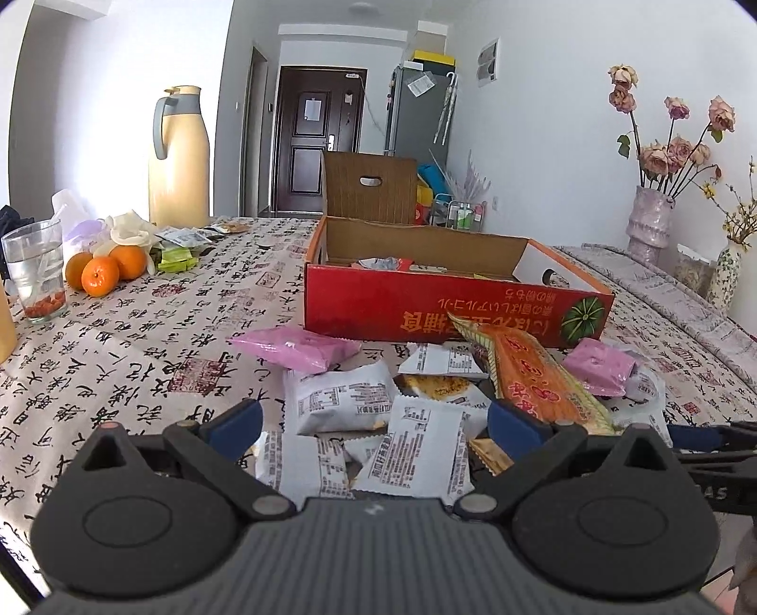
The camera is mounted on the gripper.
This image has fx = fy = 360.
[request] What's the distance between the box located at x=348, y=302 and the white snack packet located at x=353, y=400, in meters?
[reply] Approx. 0.111 m.
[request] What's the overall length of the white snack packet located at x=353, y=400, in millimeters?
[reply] Approx. 66 mm.
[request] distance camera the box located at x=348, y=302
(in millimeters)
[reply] Approx. 306 mm.
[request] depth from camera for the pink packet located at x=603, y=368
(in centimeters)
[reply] Approx. 26.2 cm.
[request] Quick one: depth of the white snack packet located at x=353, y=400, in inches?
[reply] Approx. 8.5 in.
